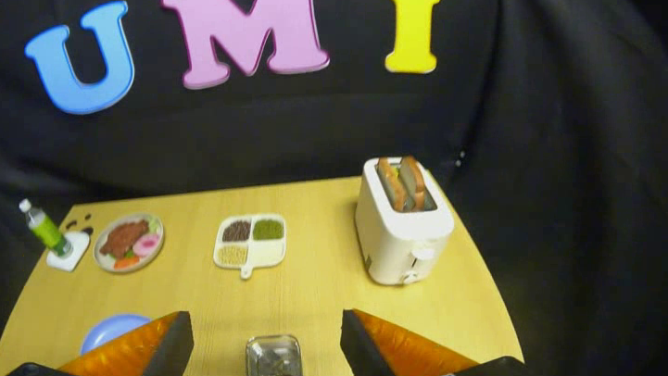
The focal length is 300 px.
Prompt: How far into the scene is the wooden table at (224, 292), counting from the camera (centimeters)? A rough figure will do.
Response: 53

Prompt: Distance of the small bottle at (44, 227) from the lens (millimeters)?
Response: 496

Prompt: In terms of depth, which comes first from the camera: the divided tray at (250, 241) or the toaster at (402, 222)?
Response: toaster

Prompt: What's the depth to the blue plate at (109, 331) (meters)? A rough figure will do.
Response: 0.40

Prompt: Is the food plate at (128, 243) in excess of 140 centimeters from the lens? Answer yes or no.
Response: No

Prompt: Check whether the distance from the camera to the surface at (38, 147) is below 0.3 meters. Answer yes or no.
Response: No

